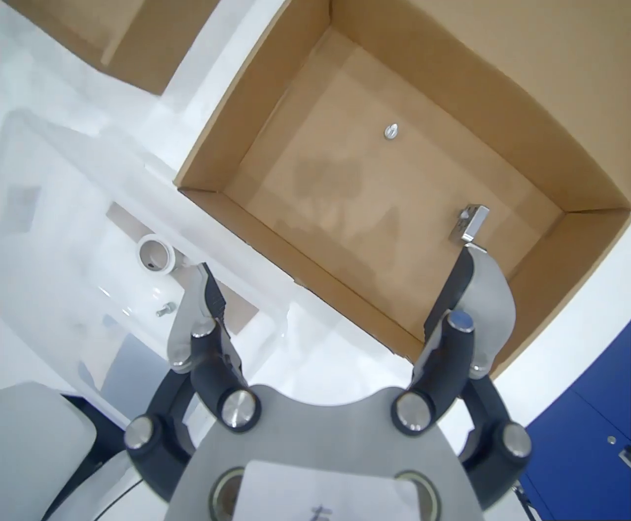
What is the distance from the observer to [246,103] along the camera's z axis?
0.19 m

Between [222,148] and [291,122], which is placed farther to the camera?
[291,122]

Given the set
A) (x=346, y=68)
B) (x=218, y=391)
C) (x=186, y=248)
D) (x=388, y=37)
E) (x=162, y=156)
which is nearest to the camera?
(x=218, y=391)

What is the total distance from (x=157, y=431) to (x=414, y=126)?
279 mm

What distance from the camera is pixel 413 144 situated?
0.23 m

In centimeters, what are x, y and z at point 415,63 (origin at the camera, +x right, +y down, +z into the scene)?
(8.0, -16.2, 20.2)

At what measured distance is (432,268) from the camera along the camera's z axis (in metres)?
0.25

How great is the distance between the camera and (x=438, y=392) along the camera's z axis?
0.211 feet

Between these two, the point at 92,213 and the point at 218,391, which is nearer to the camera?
the point at 218,391

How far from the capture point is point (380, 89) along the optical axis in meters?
0.23

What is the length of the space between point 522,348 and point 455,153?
0.610ft

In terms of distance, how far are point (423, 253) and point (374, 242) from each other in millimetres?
51

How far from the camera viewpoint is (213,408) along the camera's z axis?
0.06m

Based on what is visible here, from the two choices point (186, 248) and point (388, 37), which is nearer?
point (186, 248)

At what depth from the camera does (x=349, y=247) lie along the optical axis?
0.25 m

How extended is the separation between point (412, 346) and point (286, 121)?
10.24 inches

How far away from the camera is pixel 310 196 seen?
0.808 ft

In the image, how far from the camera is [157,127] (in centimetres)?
25.0

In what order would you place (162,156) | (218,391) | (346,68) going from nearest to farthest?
(218,391) < (346,68) < (162,156)

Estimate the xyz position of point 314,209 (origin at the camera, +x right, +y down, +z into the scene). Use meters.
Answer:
(-0.009, -0.041, 0.248)

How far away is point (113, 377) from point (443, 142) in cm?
41.2

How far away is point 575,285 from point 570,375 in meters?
0.17

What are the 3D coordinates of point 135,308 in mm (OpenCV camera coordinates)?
(-241, 76, 285)
